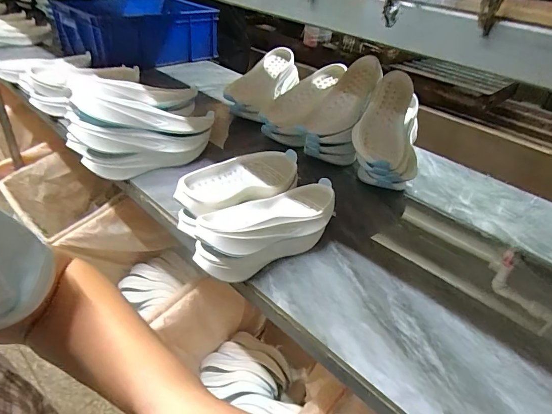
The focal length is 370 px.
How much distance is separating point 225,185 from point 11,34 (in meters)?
1.326

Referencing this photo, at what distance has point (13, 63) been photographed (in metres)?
1.072

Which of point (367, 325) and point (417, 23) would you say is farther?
point (367, 325)

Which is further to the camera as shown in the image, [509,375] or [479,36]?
[509,375]

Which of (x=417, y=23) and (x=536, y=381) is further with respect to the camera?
(x=536, y=381)

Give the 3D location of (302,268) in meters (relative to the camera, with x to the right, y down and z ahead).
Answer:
(0.042, 0.095, 0.577)

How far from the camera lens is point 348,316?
50.5 cm

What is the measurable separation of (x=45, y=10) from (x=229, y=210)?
1.737 m

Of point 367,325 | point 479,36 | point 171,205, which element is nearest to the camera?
point 479,36

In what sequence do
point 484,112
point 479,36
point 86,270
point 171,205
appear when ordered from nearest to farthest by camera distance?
1. point 479,36
2. point 86,270
3. point 171,205
4. point 484,112

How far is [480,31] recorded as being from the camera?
0.213 meters

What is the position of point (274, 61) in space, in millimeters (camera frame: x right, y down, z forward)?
(-2, -407, 1042)

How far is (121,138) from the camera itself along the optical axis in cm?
68.9

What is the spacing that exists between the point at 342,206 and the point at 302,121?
23.6cm

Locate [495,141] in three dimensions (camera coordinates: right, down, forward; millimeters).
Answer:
(931, -277, 1540)

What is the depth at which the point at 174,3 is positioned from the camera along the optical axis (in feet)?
4.386

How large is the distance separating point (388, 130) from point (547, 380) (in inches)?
19.23

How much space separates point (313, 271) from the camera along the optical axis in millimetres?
571

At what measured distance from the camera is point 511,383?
1.432 ft

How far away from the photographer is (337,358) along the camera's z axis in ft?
1.501

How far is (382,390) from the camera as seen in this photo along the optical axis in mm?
423

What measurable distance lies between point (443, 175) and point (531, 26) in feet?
2.277

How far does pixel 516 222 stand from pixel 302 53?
5.336ft
